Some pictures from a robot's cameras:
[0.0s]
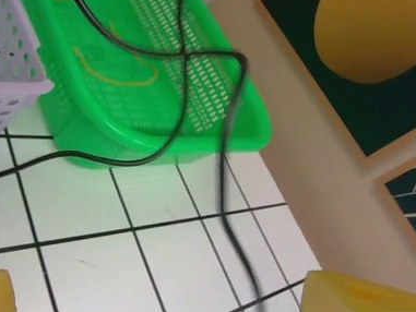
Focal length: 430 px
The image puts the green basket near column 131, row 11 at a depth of 60 centimeters.
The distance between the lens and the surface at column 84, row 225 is 36 centimeters.
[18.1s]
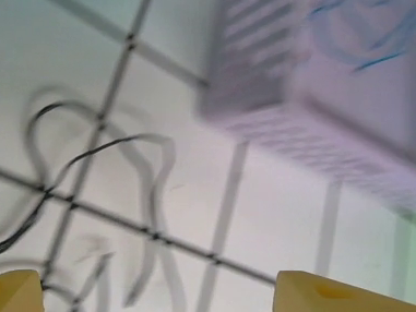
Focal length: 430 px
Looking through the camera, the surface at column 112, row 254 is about 23 centimeters away.
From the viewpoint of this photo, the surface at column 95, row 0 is 24 centimeters away.
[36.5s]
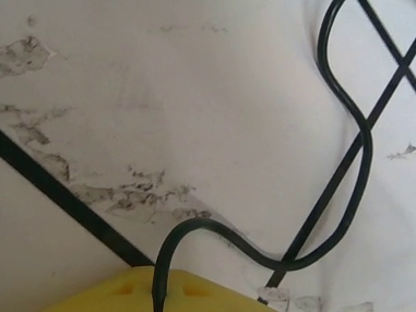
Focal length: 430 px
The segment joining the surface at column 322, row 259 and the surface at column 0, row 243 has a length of 9 centimeters.
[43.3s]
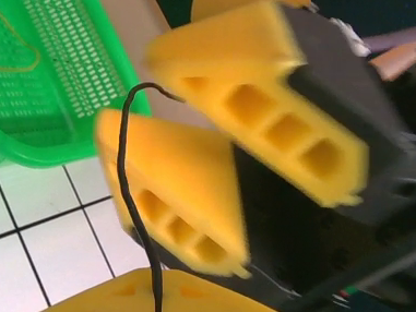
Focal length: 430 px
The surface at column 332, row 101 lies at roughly 10 centimeters from the camera.
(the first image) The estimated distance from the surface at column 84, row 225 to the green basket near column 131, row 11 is 35 centimeters.
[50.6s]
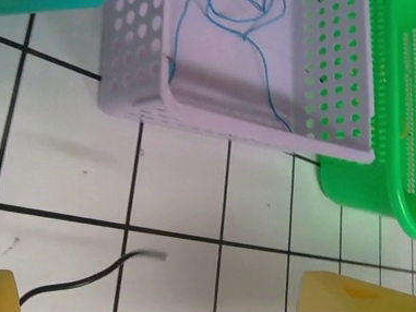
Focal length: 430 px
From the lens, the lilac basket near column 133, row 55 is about 26 centimeters away.
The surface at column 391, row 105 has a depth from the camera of 41 centimeters.
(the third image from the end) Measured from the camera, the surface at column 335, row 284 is 13 centimeters away.
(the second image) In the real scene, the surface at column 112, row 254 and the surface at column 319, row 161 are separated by 15 centimeters, point to point.
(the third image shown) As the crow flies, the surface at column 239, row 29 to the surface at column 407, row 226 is 9 centimeters.
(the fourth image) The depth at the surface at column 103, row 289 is 8 centimeters.
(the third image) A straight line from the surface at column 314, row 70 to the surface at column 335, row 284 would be 6 centimeters long.
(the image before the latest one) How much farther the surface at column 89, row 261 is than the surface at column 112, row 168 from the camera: 32 centimeters.
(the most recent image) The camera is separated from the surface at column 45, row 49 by 27 centimeters.
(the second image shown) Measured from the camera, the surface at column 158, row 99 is 26 centimeters away.
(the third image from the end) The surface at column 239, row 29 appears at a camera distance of 11 centimeters.
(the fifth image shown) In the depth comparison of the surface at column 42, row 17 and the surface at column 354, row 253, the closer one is the surface at column 42, row 17.
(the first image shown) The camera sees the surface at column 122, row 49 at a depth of 54 centimeters.
